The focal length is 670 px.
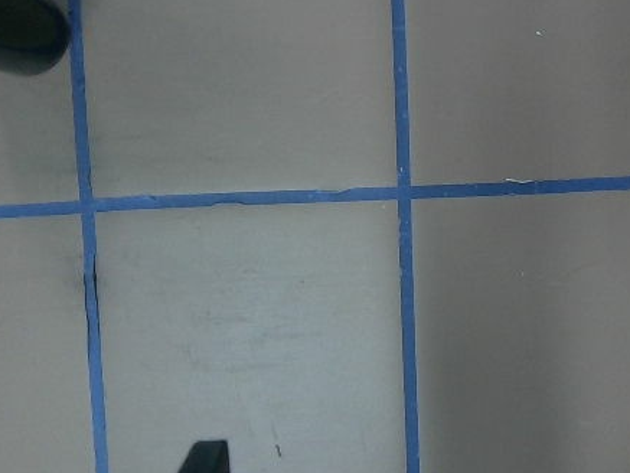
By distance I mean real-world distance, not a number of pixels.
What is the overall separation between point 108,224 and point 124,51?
0.428 feet

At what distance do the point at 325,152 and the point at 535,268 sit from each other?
0.591 ft

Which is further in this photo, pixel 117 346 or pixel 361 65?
pixel 117 346

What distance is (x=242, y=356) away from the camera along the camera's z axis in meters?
0.520

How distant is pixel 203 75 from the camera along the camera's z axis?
1.653 ft

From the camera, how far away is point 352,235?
501mm

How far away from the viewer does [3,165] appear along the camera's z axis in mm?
528

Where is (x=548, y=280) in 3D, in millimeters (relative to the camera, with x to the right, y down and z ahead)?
(174, 33, 487)

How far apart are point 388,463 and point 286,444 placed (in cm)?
8.0

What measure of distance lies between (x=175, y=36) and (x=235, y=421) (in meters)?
0.295

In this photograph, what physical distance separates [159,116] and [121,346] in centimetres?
17.8

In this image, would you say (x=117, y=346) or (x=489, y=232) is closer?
(x=489, y=232)

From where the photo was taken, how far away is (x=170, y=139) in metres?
0.511

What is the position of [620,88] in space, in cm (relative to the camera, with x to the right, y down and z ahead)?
(22.4, -10.8, 46.8)

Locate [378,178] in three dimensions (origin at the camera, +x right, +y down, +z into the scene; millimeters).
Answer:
(47, -44, 495)

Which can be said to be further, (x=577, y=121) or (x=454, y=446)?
(x=454, y=446)

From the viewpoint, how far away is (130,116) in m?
0.513

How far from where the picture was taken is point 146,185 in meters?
0.517

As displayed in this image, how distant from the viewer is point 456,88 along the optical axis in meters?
0.482

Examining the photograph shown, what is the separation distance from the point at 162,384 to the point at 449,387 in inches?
8.63

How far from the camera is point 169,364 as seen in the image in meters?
0.527
